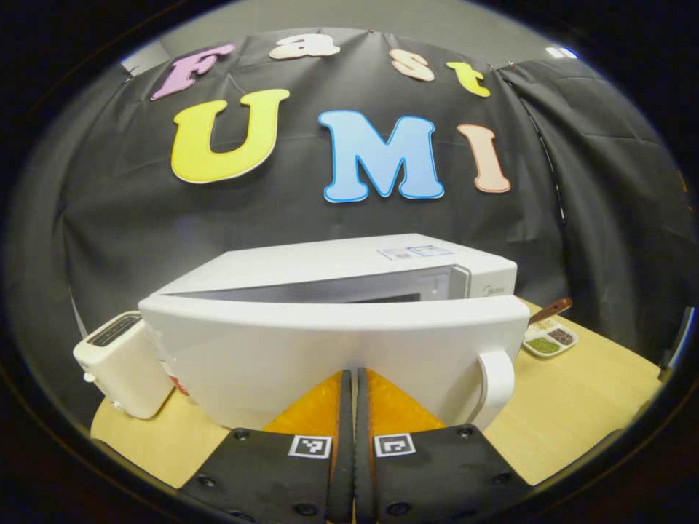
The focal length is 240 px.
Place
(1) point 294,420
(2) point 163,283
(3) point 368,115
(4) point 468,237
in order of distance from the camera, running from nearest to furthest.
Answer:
(1) point 294,420 → (2) point 163,283 → (3) point 368,115 → (4) point 468,237

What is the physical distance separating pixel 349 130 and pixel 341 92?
0.171m

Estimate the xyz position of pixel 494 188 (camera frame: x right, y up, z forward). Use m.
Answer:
(0.505, 0.297, 0.662)

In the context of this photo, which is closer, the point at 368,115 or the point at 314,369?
the point at 314,369

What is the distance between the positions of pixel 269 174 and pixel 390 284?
18.79 inches

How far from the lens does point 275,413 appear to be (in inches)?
6.66

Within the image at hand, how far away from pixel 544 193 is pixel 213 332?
1.168 meters

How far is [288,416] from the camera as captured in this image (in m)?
0.086

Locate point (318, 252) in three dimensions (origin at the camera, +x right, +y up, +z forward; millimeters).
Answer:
(-45, 15, 337)

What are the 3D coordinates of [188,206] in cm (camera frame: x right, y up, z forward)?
(-40.8, 16.3, 47.5)

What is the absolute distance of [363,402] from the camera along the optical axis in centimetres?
10.0

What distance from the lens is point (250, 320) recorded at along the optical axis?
143mm

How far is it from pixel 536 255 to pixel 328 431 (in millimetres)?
1001

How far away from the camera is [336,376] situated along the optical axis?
0.135 m

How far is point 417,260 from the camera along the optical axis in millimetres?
255

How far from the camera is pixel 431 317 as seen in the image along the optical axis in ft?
0.459

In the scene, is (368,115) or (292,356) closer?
(292,356)

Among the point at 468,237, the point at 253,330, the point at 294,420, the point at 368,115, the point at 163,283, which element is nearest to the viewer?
the point at 294,420

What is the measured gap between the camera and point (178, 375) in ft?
0.546

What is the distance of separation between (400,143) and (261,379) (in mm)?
697

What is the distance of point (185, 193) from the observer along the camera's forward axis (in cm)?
46.3

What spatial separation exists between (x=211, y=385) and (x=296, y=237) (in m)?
0.458

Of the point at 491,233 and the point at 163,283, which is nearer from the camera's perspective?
the point at 163,283
